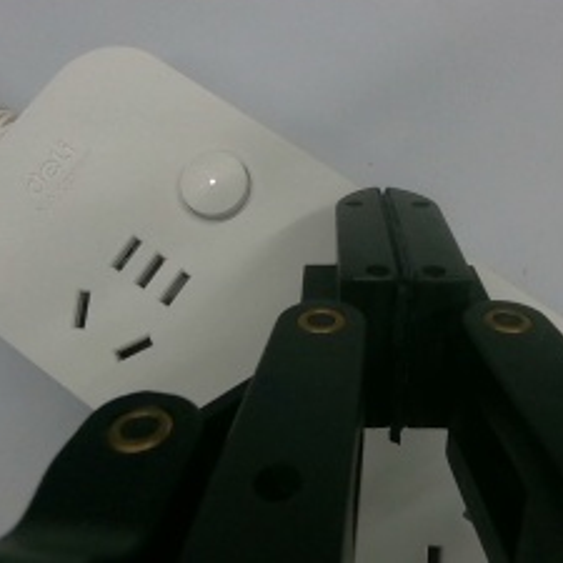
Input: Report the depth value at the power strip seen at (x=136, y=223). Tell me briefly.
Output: From the viewpoint of this photo, the power strip seen at (x=136, y=223) is 11 cm away.
